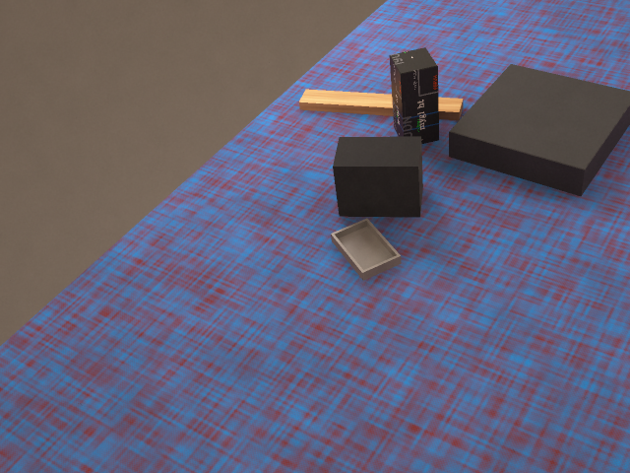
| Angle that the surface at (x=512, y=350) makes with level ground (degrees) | 0 |
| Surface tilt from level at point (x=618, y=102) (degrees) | 0 |
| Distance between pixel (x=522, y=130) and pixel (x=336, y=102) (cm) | 24 |
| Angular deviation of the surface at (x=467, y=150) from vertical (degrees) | 0 |
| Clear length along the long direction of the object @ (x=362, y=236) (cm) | 6 |
